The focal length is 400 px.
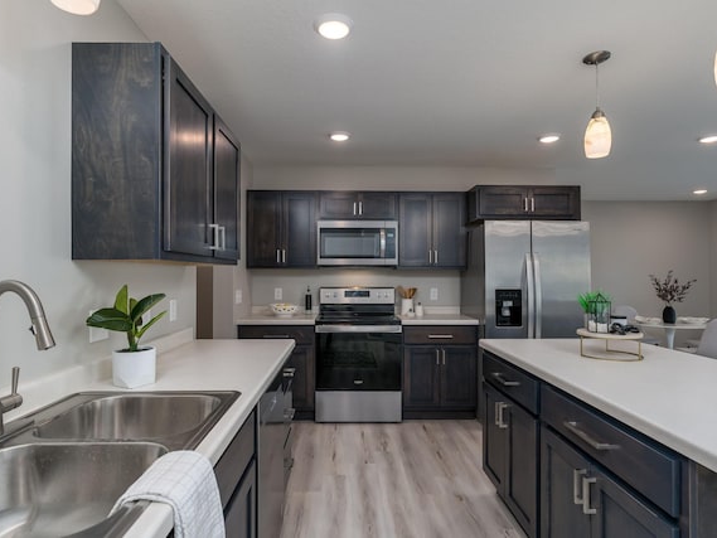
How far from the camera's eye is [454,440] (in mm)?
3181

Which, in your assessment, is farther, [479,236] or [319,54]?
[479,236]

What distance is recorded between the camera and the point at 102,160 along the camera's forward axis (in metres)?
1.36

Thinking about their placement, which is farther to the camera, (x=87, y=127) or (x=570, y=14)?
(x=570, y=14)

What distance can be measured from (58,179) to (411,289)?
3.19 m

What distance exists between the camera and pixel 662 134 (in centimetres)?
327

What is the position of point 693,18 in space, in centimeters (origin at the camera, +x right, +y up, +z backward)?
(148, 111, -178)

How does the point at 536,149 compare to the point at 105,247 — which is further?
the point at 536,149

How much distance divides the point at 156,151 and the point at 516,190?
10.6ft

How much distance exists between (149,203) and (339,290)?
2.72 meters

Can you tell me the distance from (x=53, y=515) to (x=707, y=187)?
7.07 m

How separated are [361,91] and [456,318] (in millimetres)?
2287

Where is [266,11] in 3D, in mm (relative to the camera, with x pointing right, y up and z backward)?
(-398, 1109, -1717)

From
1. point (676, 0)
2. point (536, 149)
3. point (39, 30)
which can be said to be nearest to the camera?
point (39, 30)

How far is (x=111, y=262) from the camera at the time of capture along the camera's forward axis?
1622mm

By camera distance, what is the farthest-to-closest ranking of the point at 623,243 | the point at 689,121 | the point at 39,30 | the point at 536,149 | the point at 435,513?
the point at 623,243 → the point at 536,149 → the point at 689,121 → the point at 435,513 → the point at 39,30

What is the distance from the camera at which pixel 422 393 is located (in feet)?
11.9

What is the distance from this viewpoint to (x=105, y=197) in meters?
1.36

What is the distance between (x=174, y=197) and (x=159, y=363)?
81 centimetres

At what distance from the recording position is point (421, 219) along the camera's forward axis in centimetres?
393

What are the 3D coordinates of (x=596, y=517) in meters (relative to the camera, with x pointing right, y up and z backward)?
(0.77, -0.81, -1.30)

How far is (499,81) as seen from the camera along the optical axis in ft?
7.73

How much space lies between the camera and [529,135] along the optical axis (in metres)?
3.25
